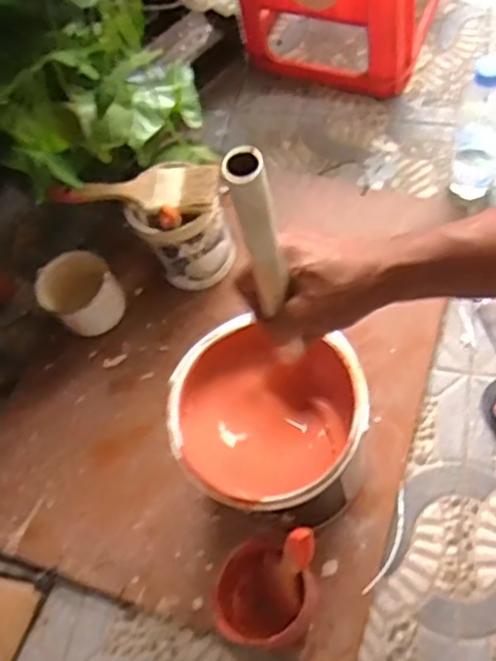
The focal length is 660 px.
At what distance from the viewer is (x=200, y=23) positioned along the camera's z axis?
3.349ft

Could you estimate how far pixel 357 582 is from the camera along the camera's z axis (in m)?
0.718

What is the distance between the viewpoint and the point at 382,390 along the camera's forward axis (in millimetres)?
797

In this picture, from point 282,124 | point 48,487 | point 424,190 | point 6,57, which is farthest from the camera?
point 282,124

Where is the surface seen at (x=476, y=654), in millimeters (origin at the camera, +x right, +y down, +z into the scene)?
(232, 324, 679)

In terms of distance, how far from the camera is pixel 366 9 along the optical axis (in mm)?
859

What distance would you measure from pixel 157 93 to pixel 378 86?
359 millimetres

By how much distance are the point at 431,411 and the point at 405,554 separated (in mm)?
162

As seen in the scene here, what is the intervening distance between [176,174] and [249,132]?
0.942 feet

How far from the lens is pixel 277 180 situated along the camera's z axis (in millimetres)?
908

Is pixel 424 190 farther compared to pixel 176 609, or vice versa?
pixel 424 190

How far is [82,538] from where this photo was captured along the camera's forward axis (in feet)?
2.619

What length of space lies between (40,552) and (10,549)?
3.6cm

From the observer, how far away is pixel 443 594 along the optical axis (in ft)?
2.320

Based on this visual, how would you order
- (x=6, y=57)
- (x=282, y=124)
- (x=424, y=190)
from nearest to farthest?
(x=6, y=57)
(x=424, y=190)
(x=282, y=124)

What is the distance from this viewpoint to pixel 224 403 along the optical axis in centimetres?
67.3

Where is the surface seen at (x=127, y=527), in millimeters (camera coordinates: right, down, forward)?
(-132, 219, 792)

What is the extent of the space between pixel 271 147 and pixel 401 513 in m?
0.590

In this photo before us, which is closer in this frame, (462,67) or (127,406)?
(127,406)

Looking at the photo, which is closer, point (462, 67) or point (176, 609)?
point (176, 609)

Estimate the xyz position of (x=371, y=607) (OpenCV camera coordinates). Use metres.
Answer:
(0.133, 0.290, 0.721)

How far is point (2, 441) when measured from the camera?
858 millimetres

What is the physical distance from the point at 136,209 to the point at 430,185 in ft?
1.359
